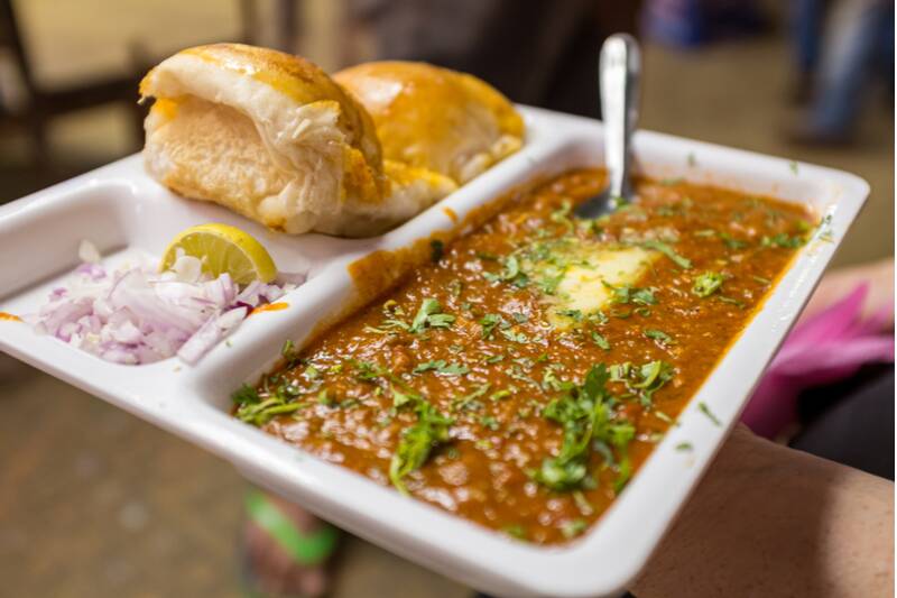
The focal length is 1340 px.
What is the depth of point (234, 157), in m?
0.412
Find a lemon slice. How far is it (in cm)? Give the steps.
Location: (223, 253)
Opposite edges: (172, 241), (276, 267)
Size in the image = √((276 - 172)² + (267 - 241)²) = 107 px
Physical size ≈ 3.1 cm
Distance = focal length · physical size / size in the image = 1340 · 3.1 / 107 = 38.8 cm
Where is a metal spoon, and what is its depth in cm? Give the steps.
Location: (616, 121)
Opposite edges: (609, 211), (625, 34)
Size in the image = √((625 - 609)² + (211 - 34)²) = 178 px
Physical size ≈ 6.5 cm
Distance = focal length · physical size / size in the image = 1340 · 6.5 / 178 = 48.9 cm
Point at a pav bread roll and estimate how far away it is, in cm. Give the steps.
Location: (275, 143)
Opposite edges: (140, 84), (427, 205)
Size in the image = √((427 - 140)² + (205 - 84)²) = 311 px
Physical size ≈ 9.5 cm
Distance = focal length · physical size / size in the image = 1340 · 9.5 / 311 = 40.9 cm
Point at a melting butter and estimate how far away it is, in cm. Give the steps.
Location: (597, 279)
Opposite edges: (549, 311), (646, 249)
Size in the image = √((646 - 549)² + (311 - 249)²) = 115 px
Physical size ≈ 3.6 cm
Distance = focal length · physical size / size in the image = 1340 · 3.6 / 115 = 41.9 cm
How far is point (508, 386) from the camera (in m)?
0.364
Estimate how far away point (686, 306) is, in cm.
40.0
